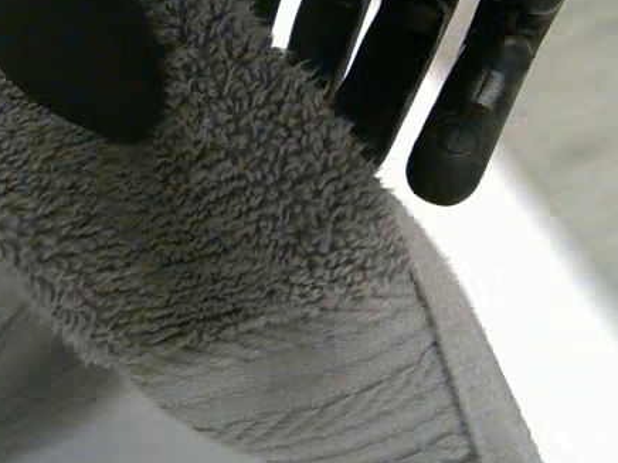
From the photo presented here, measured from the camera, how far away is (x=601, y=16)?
0.521 metres

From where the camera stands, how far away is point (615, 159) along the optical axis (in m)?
0.540

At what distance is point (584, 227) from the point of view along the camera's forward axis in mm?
570

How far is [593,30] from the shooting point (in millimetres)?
527

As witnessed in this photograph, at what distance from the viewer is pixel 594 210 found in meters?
0.561

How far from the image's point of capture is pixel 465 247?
0.460 meters

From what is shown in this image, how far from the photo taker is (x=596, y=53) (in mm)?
530

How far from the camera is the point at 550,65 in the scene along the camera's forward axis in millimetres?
555
